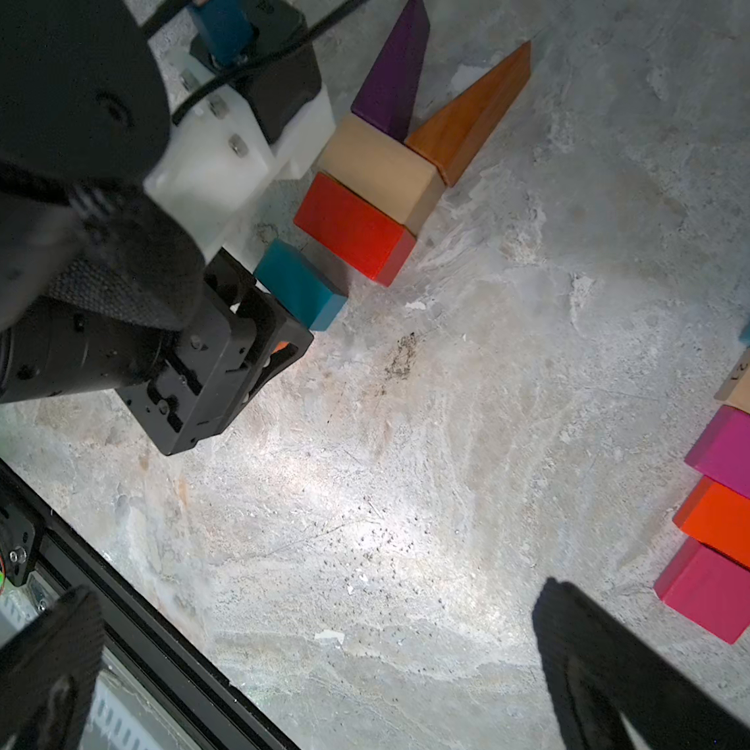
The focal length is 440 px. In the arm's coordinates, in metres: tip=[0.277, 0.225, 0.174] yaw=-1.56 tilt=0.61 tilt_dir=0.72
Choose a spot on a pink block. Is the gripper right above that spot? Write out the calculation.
Pink block: pixel (706, 585)
Where the gripper would land: (436, 484)
Gap right in the image: about 0.115 m
Gap up in the image: about -0.028 m
Image right, in the arm's axes = (cos(yaw), sin(yaw)) = (cos(-1.56), sin(-1.56)) = (0.011, -1.000)
Image up, in the arm's axes = (-sin(yaw), cos(yaw)) = (1.000, 0.011)
Move = gap right * image right + gap up * image up = 0.115 * (0.011, -1.000) + (-0.028) * (1.000, 0.011) = (-0.027, -0.115) m
Target = tip + move = (0.277, 0.225) + (-0.027, -0.115) = (0.250, 0.110) m
Length of the move = sqrt((-0.027)^2 + (-0.115)^2) = 0.118 m
Lined up (within 0.02 m)? 0.118 >= 0.02, so no
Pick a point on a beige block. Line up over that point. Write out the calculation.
Beige block: pixel (394, 179)
Where the gripper would land: (436, 484)
Gap right in the image: about -0.017 m
Gap up in the image: about 0.148 m
Image right, in the arm's axes = (cos(yaw), sin(yaw)) = (cos(-1.56), sin(-1.56)) = (0.011, -1.000)
Image up, in the arm's axes = (-sin(yaw), cos(yaw)) = (1.000, 0.011)
Move = gap right * image right + gap up * image up = -0.017 * (0.011, -1.000) + 0.148 * (1.000, 0.011) = (0.148, 0.019) m
Target = tip + move = (0.277, 0.225) + (0.148, 0.019) = (0.425, 0.244) m
Length of the move = sqrt(0.148^2 + 0.019^2) = 0.149 m
Lined up before the move (within 0.02 m)? 0.149 >= 0.02, so no
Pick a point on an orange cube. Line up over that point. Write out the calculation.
Orange cube: pixel (723, 519)
Where the gripper would land: (436, 484)
Gap right in the image: about 0.120 m
Gap up in the image: about 0.000 m
Image right, in the arm's axes = (cos(yaw), sin(yaw)) = (cos(-1.56), sin(-1.56)) = (0.011, -1.000)
Image up, in the arm's axes = (-sin(yaw), cos(yaw)) = (1.000, 0.011)
Move = gap right * image right + gap up * image up = 0.120 * (0.011, -1.000) + 0.000 * (1.000, 0.011) = (0.001, -0.120) m
Target = tip + move = (0.277, 0.225) + (0.001, -0.120) = (0.278, 0.105) m
Length of the move = sqrt(0.001^2 + (-0.120)^2) = 0.120 m
Lined up before the move (within 0.02 m)? 0.120 >= 0.02, so no
